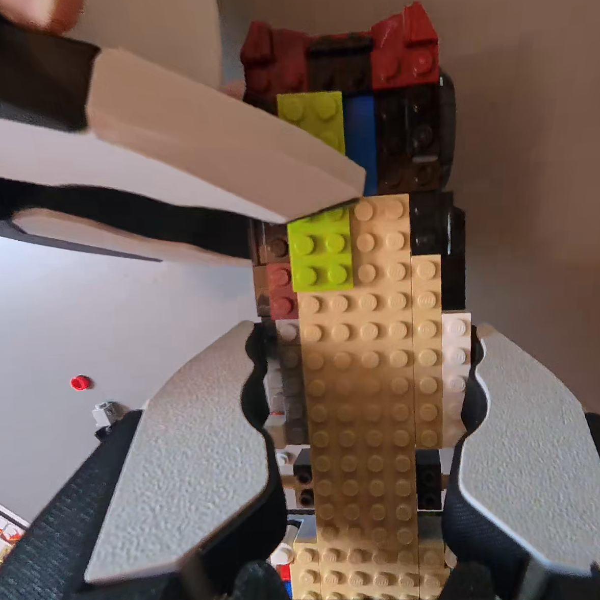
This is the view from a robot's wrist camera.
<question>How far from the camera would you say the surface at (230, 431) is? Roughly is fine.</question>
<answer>Roughly 8 centimeters</answer>
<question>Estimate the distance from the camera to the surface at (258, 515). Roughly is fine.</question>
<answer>Roughly 7 centimeters</answer>
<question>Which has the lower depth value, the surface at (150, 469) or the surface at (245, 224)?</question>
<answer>The surface at (150, 469)</answer>
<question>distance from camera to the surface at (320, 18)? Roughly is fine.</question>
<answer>Roughly 18 centimeters</answer>
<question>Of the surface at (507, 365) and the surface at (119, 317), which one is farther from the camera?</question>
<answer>The surface at (119, 317)</answer>
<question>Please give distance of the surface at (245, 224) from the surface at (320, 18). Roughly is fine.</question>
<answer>Roughly 9 centimeters</answer>
